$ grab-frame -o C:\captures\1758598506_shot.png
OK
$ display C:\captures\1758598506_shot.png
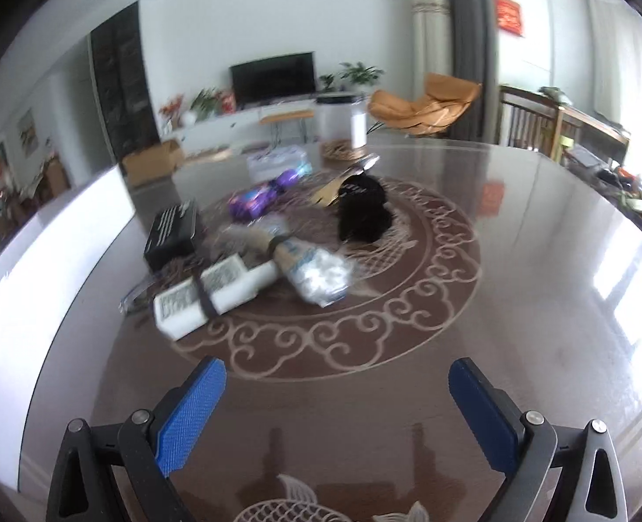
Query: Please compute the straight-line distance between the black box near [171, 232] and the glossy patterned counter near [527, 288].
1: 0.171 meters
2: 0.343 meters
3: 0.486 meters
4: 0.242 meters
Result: 2
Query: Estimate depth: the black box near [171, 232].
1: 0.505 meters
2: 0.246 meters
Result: 2
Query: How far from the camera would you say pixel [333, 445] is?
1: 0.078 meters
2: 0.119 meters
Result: 2
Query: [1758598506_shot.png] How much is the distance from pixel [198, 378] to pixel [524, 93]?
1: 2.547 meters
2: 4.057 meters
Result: 1
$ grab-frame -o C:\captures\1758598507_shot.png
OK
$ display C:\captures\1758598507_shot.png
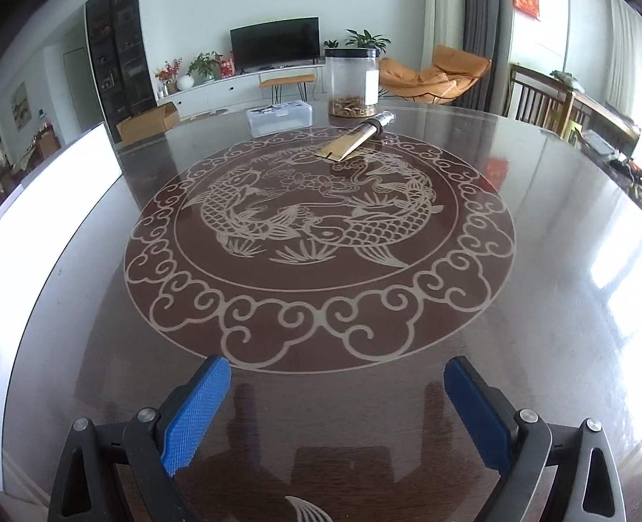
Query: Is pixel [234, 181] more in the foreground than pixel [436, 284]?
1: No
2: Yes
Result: 1
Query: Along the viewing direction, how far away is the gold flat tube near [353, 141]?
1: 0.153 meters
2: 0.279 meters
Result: 2
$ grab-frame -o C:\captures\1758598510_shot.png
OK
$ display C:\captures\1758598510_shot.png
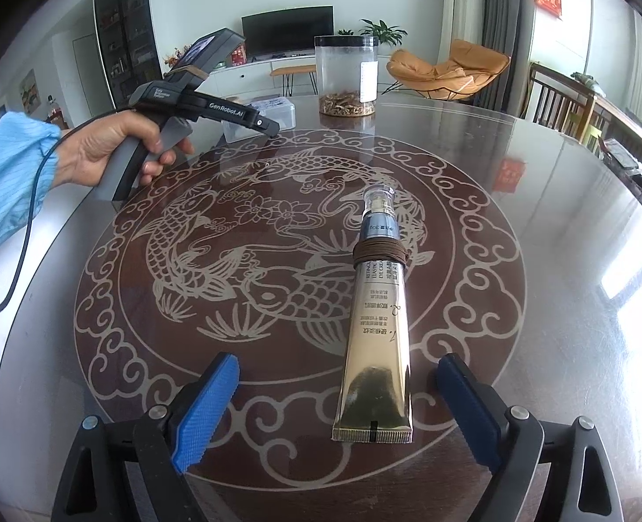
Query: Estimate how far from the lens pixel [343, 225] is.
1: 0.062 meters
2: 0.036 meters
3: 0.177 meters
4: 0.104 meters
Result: 3
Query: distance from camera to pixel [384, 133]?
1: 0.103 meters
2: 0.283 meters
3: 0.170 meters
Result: 2
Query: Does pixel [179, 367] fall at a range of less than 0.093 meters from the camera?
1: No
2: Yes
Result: 1
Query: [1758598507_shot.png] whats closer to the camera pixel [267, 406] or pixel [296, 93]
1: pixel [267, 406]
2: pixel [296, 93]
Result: 1
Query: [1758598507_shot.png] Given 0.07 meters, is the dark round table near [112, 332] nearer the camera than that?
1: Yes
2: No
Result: 2
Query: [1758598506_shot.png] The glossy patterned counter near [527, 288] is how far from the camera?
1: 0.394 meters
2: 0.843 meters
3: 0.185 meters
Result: 3
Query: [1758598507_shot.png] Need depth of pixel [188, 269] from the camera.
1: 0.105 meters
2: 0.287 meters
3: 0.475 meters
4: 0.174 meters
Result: 4
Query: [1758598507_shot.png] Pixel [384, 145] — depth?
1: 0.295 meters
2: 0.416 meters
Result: 1
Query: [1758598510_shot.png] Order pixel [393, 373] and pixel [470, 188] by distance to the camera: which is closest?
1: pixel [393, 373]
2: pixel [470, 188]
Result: 1
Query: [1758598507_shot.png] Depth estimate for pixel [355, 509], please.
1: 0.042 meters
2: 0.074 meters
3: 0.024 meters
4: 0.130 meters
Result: 2
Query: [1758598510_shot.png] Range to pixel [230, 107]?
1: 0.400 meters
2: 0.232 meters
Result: 2
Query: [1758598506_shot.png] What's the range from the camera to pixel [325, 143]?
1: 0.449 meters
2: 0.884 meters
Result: 1
